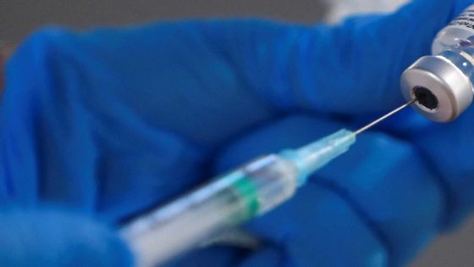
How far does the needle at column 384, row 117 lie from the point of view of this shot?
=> 19.6cm
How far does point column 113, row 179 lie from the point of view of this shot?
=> 21.8cm
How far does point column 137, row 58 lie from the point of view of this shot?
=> 22.2cm
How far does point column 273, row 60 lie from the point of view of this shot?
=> 23.2cm
